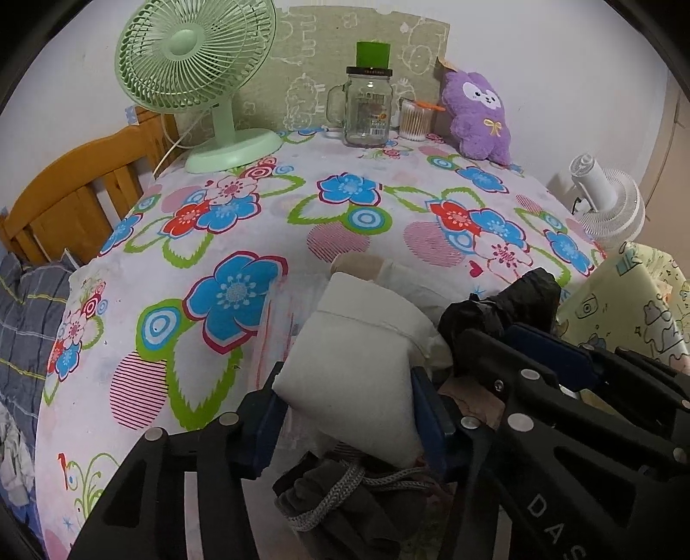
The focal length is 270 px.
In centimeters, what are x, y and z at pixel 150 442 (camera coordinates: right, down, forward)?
(-6.0, 4.3, 5.5)

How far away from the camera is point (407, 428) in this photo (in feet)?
0.307

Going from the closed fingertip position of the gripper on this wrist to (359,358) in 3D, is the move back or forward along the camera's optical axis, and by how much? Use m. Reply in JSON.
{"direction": "back", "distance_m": 0.025}

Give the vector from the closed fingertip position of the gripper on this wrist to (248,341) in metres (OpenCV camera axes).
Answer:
(-0.063, -0.009, 0.028)

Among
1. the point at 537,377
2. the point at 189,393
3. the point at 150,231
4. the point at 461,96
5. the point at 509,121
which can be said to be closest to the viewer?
the point at 537,377

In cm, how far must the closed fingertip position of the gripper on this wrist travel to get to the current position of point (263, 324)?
5.6

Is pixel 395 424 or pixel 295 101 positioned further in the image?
pixel 295 101

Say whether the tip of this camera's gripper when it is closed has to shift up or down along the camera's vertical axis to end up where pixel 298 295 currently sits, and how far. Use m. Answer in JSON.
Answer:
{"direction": "up", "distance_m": 0.038}

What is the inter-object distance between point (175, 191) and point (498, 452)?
0.415 meters

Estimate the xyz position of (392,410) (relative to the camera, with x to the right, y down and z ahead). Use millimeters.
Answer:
(17, 42, 95)

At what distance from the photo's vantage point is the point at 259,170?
317 mm

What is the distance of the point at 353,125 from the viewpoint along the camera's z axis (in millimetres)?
345

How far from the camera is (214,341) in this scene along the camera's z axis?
0.515 feet

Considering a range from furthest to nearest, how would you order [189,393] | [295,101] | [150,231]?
[295,101] > [150,231] > [189,393]

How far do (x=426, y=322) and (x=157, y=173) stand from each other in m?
0.574

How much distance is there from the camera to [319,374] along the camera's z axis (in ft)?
0.323

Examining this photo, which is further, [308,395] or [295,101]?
[295,101]

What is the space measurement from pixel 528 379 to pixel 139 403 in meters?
0.206

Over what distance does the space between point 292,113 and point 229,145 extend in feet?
0.553

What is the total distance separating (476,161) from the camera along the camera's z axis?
38.9 centimetres

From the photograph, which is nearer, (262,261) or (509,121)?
(262,261)

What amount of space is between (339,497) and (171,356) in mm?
140

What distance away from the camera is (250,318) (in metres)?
0.170

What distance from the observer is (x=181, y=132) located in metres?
0.391

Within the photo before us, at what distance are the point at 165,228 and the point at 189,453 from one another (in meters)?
0.266

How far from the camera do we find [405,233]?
232mm

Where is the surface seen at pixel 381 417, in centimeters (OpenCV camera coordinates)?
(1.3, 4.4, 9.4)
